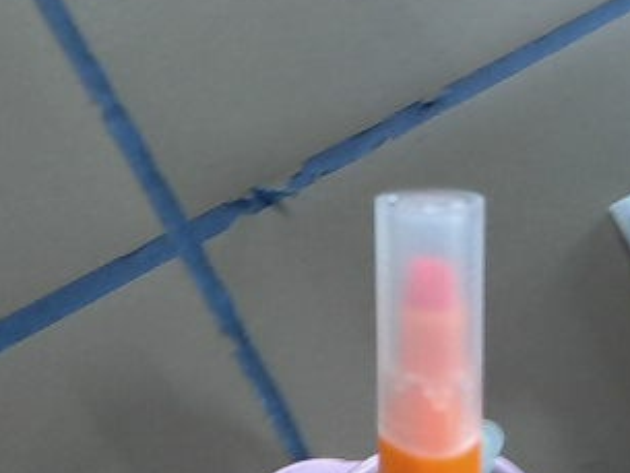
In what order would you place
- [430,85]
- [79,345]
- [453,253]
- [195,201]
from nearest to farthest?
[453,253] → [79,345] → [195,201] → [430,85]

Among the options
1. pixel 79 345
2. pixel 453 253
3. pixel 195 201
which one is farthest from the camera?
pixel 195 201

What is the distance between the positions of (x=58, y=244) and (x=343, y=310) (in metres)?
0.113

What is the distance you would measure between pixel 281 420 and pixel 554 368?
0.125 metres

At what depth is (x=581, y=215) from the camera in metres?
0.440

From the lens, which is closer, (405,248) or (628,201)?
(405,248)

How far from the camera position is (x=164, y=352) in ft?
1.191

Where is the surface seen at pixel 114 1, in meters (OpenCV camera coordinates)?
(-0.081, -0.095, 0.386)

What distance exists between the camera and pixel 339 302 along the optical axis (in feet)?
1.282

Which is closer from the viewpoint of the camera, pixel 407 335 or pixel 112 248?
pixel 407 335

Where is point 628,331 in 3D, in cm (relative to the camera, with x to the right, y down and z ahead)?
(14.2, 4.3, 43.4)

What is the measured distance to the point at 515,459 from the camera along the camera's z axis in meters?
0.401

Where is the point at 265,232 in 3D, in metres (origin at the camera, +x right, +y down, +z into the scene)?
(-0.020, -0.002, 0.387)

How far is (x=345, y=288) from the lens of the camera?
15.48 inches

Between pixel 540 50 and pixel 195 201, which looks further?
pixel 540 50

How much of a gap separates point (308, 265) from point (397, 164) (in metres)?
0.062

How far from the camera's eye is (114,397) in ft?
1.161

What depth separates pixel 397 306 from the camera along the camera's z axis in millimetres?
143

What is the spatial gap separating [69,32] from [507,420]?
237 millimetres

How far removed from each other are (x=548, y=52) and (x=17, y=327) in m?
0.271

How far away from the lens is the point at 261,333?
37.7 cm

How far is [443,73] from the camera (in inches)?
17.03
